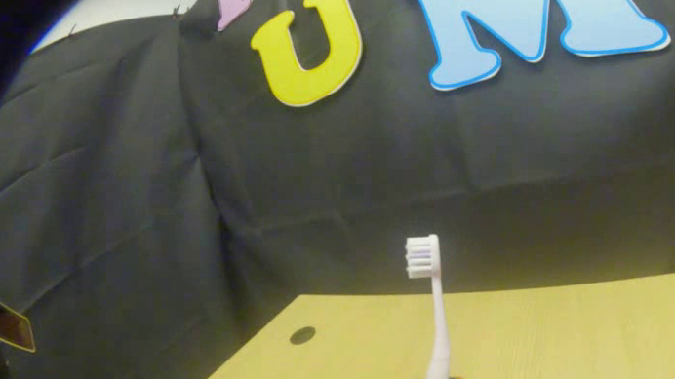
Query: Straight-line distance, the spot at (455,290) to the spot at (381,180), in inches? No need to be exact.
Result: 10 inches
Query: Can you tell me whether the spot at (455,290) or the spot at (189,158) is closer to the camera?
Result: the spot at (455,290)
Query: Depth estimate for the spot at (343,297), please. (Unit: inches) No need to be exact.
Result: 26 inches
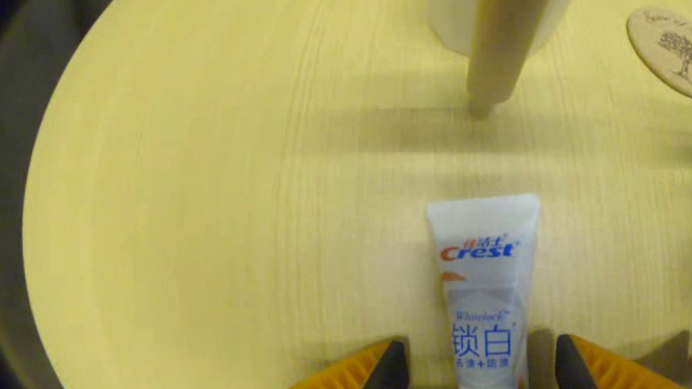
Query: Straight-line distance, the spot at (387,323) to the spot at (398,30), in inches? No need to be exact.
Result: 7 inches
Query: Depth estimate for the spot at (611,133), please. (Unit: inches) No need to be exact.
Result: 5 inches
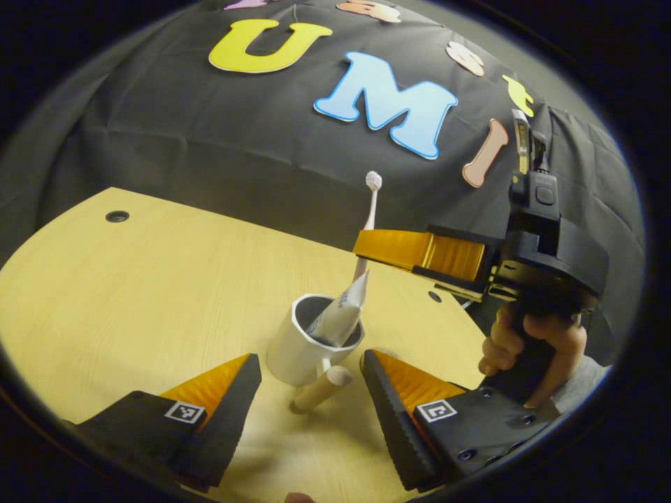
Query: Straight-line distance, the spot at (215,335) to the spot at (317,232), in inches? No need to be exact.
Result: 18 inches
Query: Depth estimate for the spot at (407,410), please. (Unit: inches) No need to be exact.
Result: 3 inches
